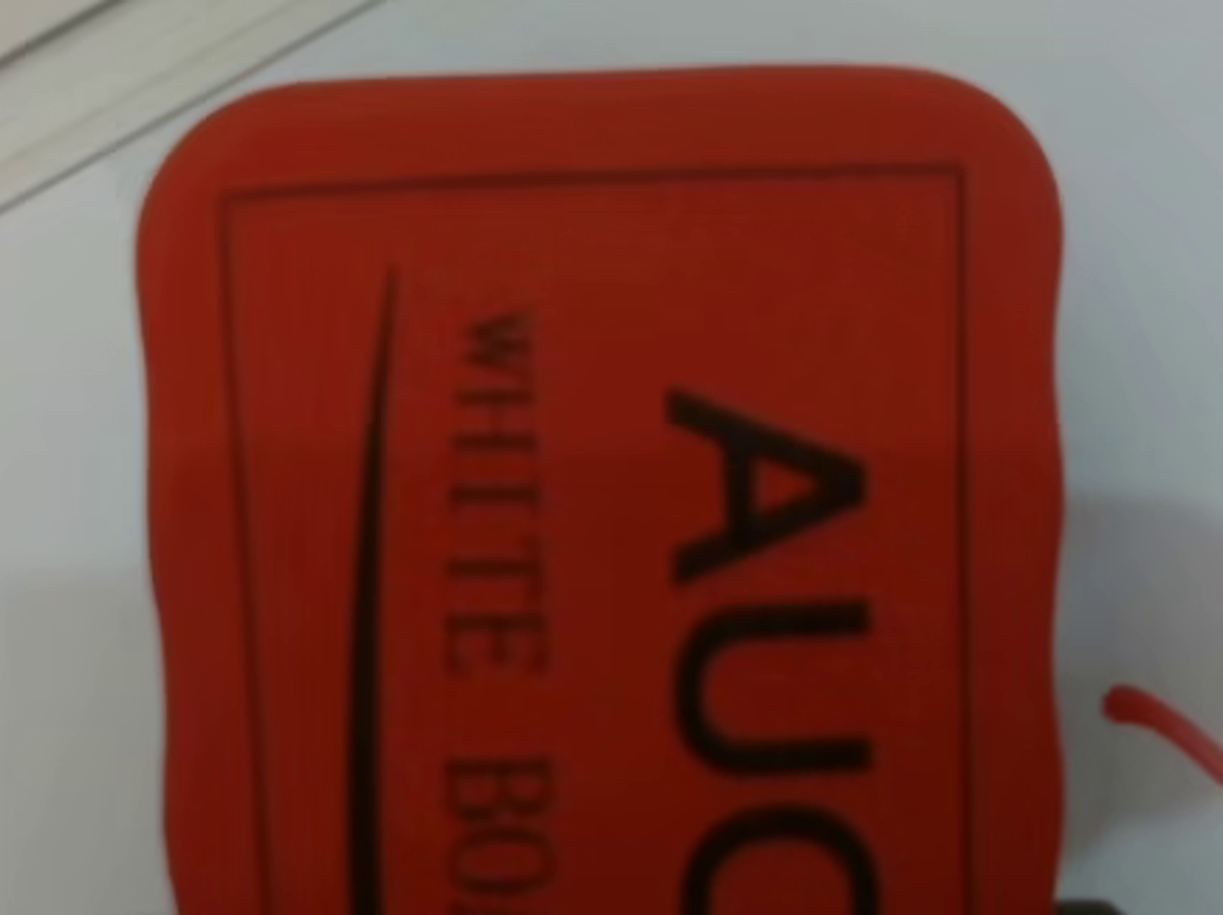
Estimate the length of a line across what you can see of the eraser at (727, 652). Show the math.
True size ≈ 5.1 cm
Opposite edges: (162, 652), (1052, 652)
Size in pixels = 1052 − 162 = 890 px
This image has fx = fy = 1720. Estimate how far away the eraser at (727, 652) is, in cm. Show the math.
Depth = focal length × true size / size in pixels = 1720 × 5.1 / 890 = 9.9 cm
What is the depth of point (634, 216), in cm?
9.7
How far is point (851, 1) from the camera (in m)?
0.148
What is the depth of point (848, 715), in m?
0.097
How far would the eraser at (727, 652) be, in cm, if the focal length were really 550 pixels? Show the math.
Depth = focal length × true size / size in pixels = 550 × 5.1 / 890 = 3.2 cm
